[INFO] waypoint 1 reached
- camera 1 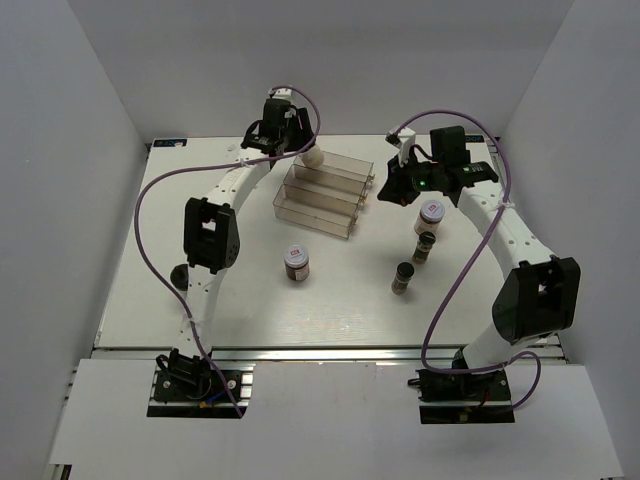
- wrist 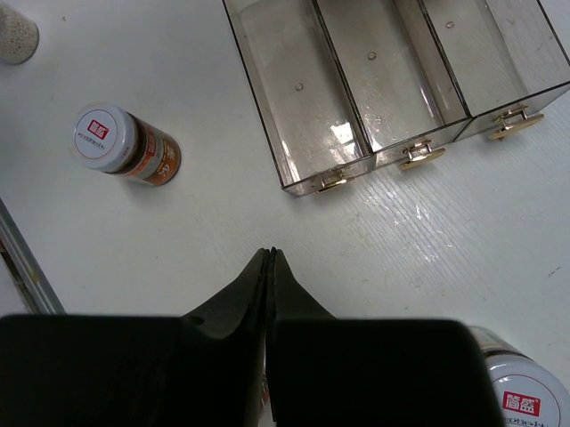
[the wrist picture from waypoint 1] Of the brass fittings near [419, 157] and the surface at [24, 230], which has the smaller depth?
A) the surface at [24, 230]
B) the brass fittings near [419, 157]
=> B) the brass fittings near [419, 157]
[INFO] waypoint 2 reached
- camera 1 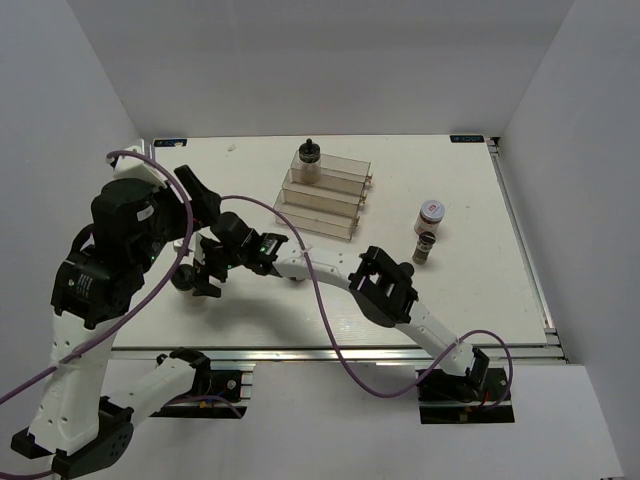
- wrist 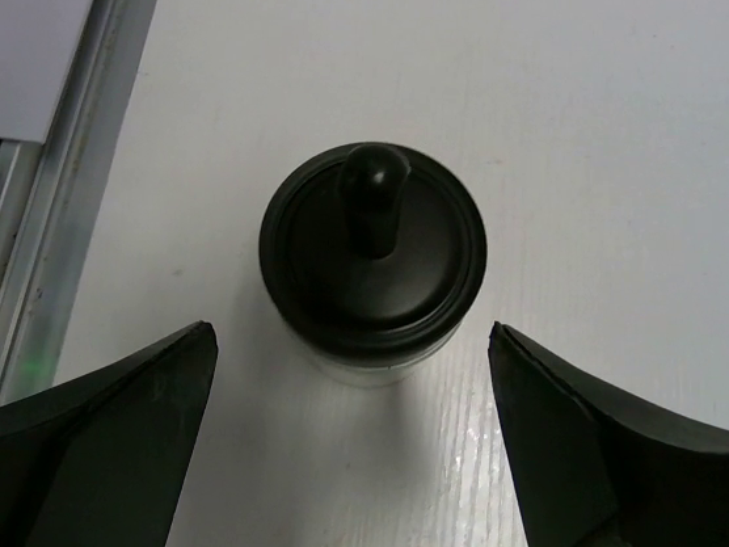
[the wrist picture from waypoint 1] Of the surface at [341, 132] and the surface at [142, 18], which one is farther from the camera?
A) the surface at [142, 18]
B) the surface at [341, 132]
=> A) the surface at [142, 18]
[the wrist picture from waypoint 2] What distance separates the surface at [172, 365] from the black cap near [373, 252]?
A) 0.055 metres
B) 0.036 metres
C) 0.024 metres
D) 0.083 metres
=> A) 0.055 metres
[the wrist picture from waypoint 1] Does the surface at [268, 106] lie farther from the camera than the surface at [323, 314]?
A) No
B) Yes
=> B) Yes
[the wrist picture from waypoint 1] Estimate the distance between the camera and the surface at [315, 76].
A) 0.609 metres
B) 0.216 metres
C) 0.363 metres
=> C) 0.363 metres
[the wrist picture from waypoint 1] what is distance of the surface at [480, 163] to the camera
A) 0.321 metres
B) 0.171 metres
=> A) 0.321 metres
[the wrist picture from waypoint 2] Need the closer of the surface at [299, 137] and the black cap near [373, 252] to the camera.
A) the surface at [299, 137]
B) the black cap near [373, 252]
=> B) the black cap near [373, 252]
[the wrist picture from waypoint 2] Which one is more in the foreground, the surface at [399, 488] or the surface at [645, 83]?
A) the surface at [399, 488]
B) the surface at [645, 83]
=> A) the surface at [399, 488]
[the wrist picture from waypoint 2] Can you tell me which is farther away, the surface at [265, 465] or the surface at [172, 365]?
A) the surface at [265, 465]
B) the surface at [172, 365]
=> A) the surface at [265, 465]
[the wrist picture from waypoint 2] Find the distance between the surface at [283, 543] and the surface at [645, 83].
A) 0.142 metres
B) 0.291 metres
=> B) 0.291 metres
